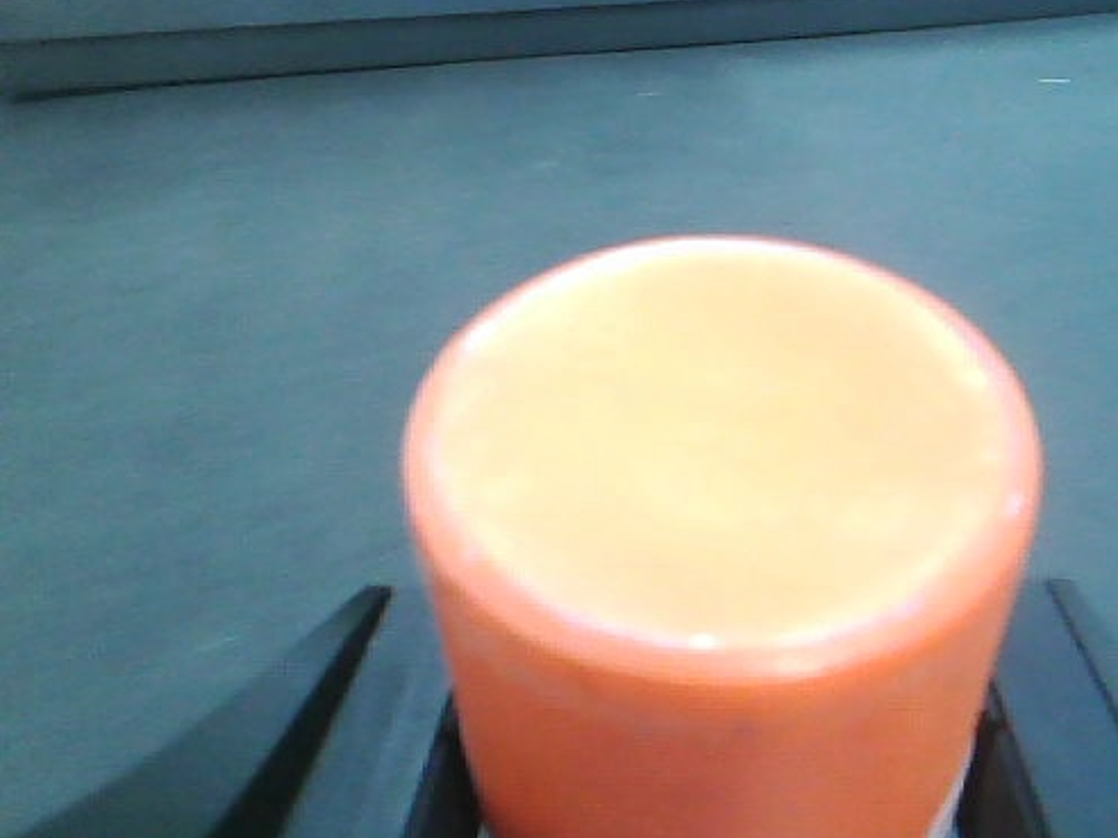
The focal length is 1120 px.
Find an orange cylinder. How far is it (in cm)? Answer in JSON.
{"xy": [721, 475], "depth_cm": 8.8}
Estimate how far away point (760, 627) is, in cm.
7.6
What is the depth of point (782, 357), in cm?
9.9
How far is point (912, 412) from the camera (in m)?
0.09
